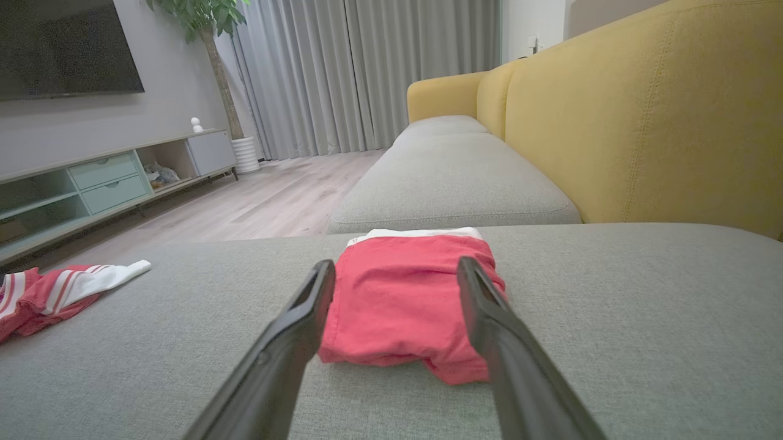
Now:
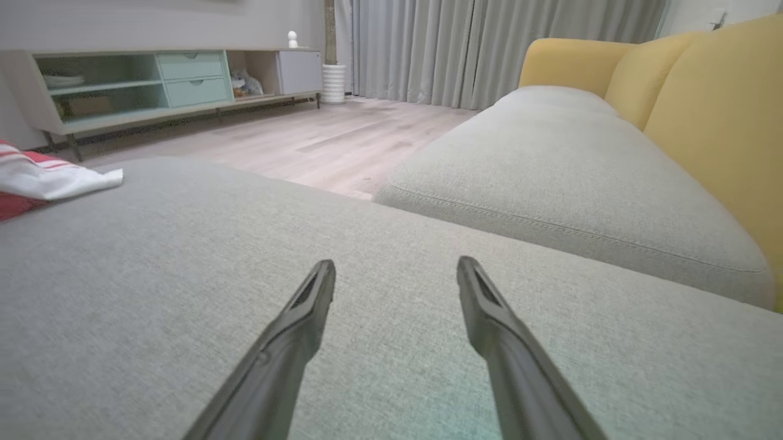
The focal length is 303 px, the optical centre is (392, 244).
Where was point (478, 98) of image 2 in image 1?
[379, 138]
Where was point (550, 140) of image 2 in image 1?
[434, 165]
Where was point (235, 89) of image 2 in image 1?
[151, 182]
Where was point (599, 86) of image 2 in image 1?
[470, 109]
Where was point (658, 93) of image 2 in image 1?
[505, 109]
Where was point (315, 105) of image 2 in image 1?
[233, 178]
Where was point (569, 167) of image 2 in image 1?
[447, 180]
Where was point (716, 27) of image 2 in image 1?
[533, 50]
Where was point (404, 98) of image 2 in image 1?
[315, 152]
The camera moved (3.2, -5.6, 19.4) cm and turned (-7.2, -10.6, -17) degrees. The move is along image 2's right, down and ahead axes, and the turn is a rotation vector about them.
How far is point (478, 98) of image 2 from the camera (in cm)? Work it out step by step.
In image 1: (379, 138)
Lens distortion: small
With the camera's turn undone = (379, 138) rotated by (7.2, 10.6, 17) degrees = (476, 100)
Parallax in x = 476 − 478 = -2 px, too small to triangulate
Depth by eye ≈ 326.3 cm
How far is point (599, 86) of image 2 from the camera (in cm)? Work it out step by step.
In image 1: (470, 109)
Lens distortion: small
With the camera's turn undone = (470, 109) rotated by (7.2, 10.6, 17) degrees = (590, 90)
Parallax in x = 590 − 599 = -9 px, too small to triangulate
Depth by eye ≈ 206.6 cm
